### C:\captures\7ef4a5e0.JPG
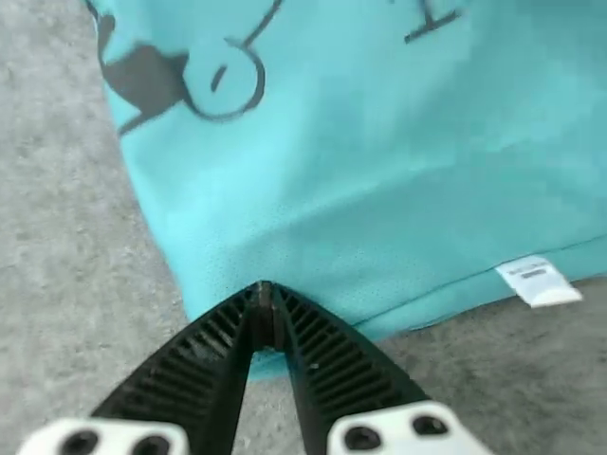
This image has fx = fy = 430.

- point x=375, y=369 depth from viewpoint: 95 mm
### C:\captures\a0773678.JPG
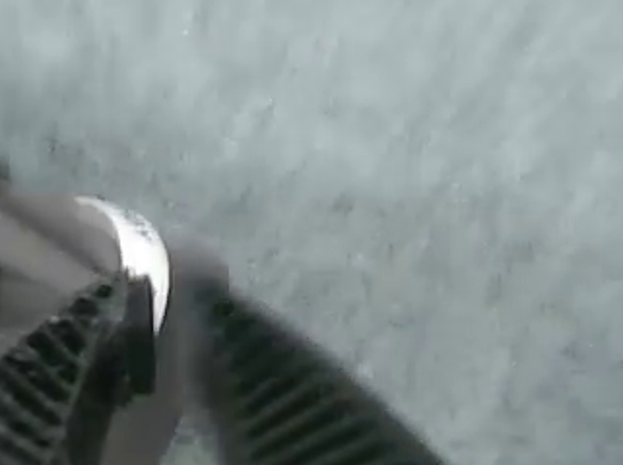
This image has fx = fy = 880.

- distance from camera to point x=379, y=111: 203 mm
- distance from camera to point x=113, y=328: 118 mm
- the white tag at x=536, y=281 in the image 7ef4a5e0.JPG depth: 130 mm
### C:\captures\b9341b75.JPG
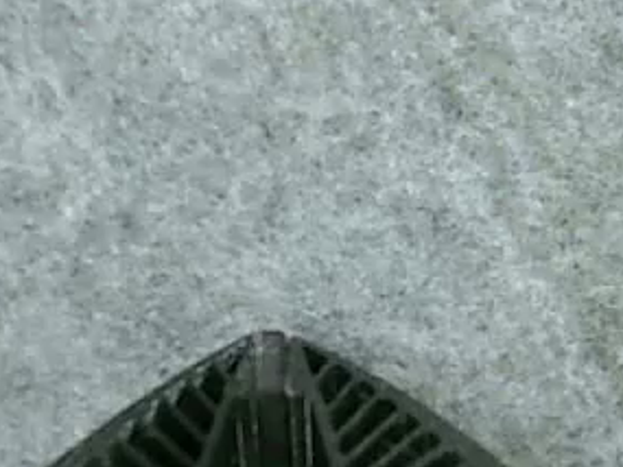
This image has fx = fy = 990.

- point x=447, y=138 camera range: 134 mm
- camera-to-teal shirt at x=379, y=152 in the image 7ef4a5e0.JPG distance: 136 mm
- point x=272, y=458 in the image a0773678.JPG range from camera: 96 mm
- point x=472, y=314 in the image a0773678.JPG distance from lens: 211 mm
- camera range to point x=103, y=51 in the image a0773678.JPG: 187 mm
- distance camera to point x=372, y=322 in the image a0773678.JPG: 206 mm
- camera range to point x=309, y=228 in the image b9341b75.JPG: 132 mm
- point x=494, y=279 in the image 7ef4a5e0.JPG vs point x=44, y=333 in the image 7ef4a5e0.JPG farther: point x=44, y=333 in the image 7ef4a5e0.JPG
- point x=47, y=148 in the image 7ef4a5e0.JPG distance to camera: 158 mm
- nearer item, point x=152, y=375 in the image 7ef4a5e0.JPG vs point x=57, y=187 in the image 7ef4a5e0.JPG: point x=152, y=375 in the image 7ef4a5e0.JPG
